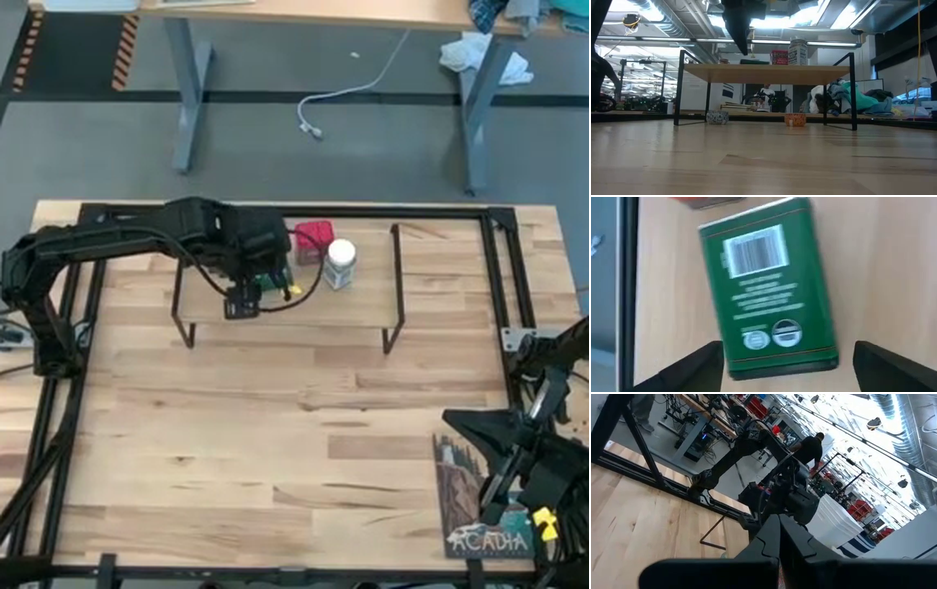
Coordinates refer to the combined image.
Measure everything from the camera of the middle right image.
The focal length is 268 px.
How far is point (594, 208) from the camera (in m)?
1.35
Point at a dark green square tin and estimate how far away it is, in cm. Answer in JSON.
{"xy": [768, 284], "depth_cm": 12.8}
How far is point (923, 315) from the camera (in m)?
0.14
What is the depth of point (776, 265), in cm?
12.6
